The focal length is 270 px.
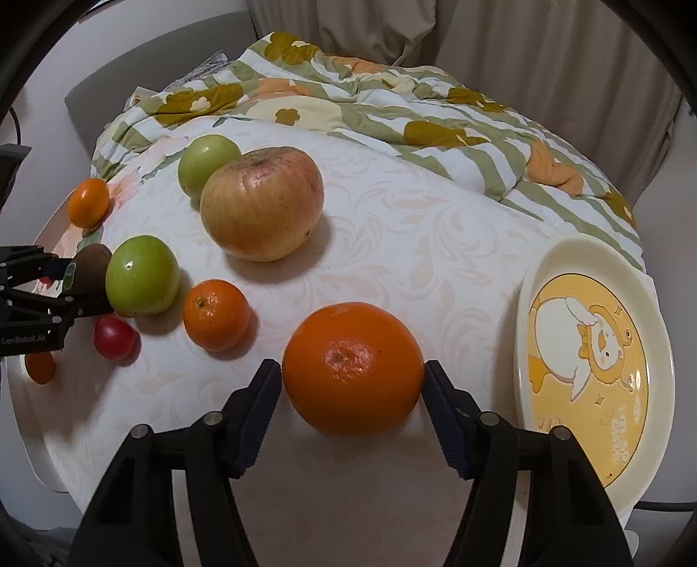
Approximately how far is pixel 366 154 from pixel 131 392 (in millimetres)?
263

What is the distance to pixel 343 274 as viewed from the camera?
158 millimetres

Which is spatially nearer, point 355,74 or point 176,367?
point 176,367

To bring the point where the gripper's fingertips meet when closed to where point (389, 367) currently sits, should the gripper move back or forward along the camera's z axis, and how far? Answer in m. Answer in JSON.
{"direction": "back", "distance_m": 0.036}

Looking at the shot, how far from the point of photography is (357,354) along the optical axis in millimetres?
93

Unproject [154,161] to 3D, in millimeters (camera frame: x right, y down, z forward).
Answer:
(-246, -173, 238)

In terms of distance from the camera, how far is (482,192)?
0.431 meters

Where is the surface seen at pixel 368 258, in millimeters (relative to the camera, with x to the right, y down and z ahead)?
(12, -24, 164)

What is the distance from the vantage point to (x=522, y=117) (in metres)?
0.653

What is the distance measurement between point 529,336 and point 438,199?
0.121m

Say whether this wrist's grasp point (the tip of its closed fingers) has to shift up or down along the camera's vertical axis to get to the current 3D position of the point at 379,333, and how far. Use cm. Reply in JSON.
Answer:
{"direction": "up", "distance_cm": 2.3}

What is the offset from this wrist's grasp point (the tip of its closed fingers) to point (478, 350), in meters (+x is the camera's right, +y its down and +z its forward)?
(0.072, -0.007, 0.007)

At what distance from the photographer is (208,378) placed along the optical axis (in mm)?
128

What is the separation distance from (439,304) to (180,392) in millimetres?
159

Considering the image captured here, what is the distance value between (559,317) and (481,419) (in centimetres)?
12.3

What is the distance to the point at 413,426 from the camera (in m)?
0.118

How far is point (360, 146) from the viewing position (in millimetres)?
227

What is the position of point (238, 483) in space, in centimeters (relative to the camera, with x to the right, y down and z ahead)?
(-5.5, 9.3, 10.2)

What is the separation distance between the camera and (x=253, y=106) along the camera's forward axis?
585 mm

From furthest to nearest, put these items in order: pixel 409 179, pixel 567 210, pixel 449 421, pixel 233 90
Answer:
1. pixel 233 90
2. pixel 567 210
3. pixel 409 179
4. pixel 449 421

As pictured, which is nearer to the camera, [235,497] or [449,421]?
[449,421]

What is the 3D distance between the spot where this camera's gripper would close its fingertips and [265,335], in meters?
0.050

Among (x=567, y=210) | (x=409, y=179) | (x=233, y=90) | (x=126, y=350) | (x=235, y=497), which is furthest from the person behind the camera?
(x=233, y=90)

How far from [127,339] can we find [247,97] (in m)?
0.897

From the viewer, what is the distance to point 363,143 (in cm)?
53.0

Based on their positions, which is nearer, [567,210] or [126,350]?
[126,350]

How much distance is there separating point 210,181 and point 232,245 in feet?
0.131
